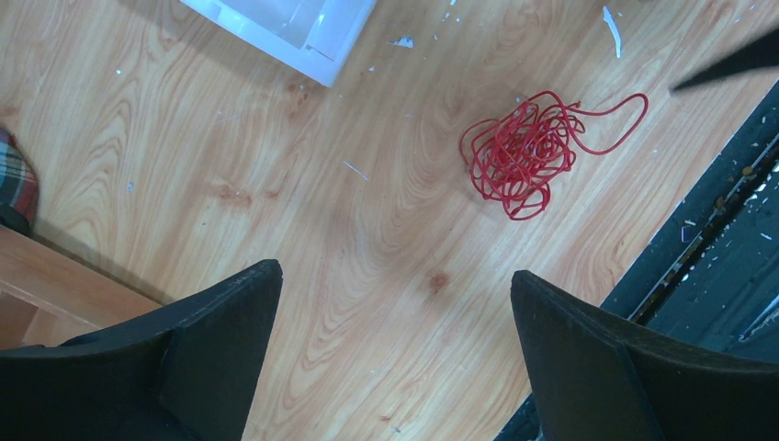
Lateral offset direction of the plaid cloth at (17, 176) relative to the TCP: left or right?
Left.
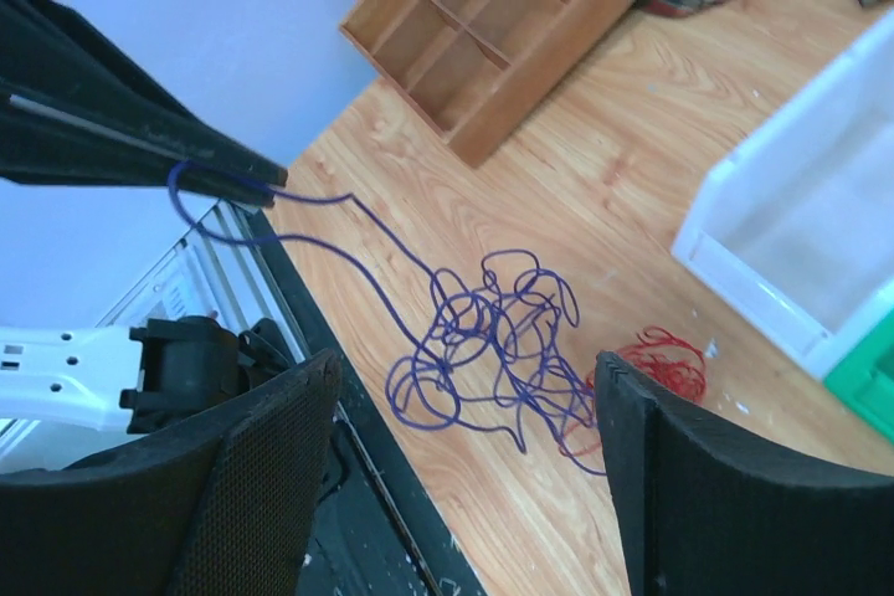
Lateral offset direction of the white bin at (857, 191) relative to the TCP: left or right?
Right.
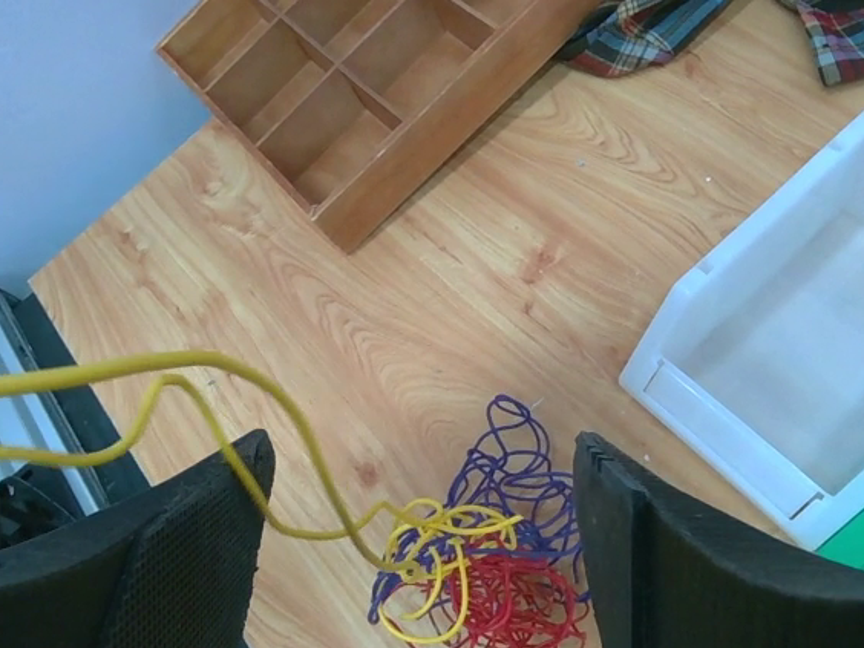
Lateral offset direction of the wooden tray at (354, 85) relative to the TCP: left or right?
Left.
